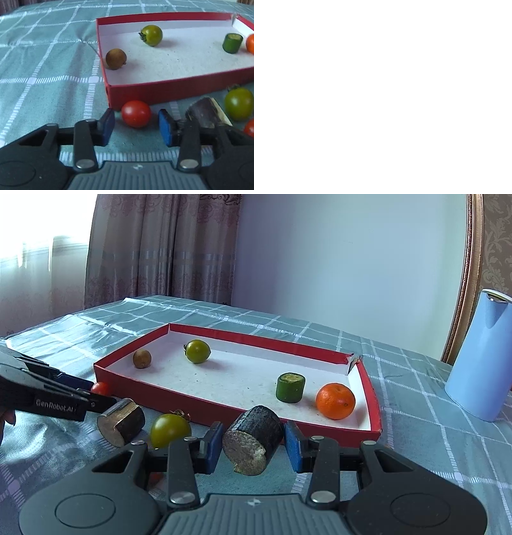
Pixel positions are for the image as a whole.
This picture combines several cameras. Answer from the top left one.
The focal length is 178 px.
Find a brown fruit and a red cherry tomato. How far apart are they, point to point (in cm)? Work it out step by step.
Brown fruit: at (116, 59), depth ≈ 22.0 cm
Red cherry tomato: at (136, 113), depth ≈ 15.0 cm
Gap across the image ≈ 5.8 cm
Depth gap = 22.0 − 15.0 = 7.0 cm
Total distance = √(gap across the image² + depth gap²) = √(5.8² + 7.0²) = 9.1 cm
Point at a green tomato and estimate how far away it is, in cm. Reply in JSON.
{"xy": [239, 103], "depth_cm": 15.3}
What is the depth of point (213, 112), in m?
0.136
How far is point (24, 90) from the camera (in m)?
0.192
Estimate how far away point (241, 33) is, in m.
0.348
